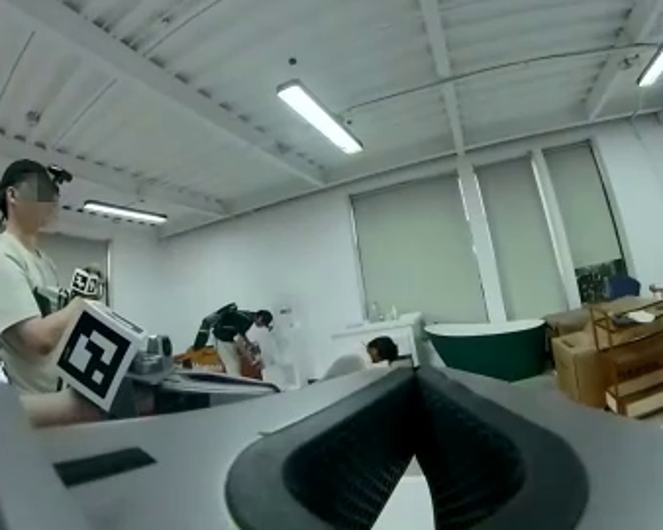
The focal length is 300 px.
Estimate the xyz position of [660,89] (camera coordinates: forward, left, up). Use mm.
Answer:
(1753, -3815, 2062)

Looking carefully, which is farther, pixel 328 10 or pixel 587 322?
pixel 587 322

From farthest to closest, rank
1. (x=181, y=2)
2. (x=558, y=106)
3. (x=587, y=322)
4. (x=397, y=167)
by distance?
(x=397, y=167) > (x=558, y=106) > (x=587, y=322) > (x=181, y=2)

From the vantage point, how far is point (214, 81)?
2221 mm

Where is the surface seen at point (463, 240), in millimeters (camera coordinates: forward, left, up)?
(3512, -1669, 292)

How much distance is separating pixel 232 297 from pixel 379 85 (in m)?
4.038

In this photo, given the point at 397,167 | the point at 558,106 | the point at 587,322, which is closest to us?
the point at 587,322

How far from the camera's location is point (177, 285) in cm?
580.0

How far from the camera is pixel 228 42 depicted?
181.0cm

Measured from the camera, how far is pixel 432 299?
12.099ft

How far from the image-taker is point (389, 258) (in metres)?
3.992

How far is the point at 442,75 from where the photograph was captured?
76.61 inches

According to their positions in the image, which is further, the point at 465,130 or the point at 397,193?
the point at 397,193

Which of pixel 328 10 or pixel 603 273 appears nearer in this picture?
pixel 328 10

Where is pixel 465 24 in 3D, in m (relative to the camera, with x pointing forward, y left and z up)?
(1.597, -0.891, 1.768)

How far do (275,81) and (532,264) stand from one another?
3.454 m

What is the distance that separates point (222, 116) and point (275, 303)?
2850 millimetres

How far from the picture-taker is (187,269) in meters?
5.701

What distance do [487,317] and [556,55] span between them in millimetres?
2954

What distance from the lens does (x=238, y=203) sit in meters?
4.989

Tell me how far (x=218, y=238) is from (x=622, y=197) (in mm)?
6208

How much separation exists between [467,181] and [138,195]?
4634mm

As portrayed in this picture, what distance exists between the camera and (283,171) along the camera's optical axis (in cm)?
416.4
